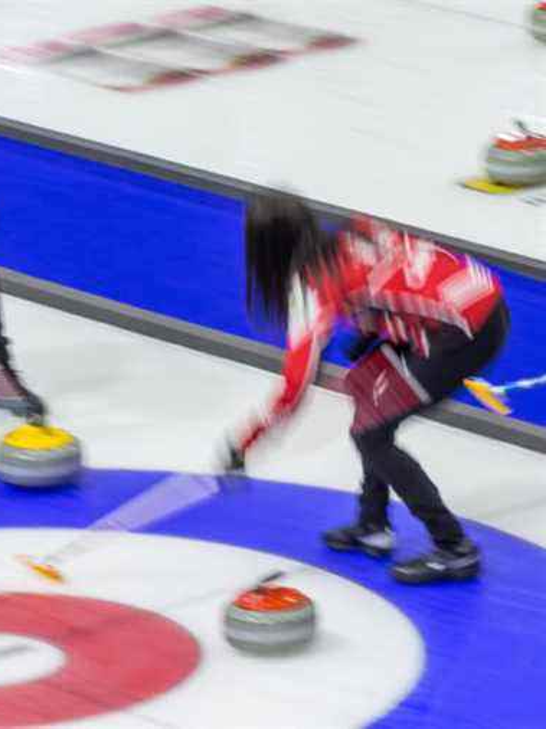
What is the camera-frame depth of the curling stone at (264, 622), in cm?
1267.2
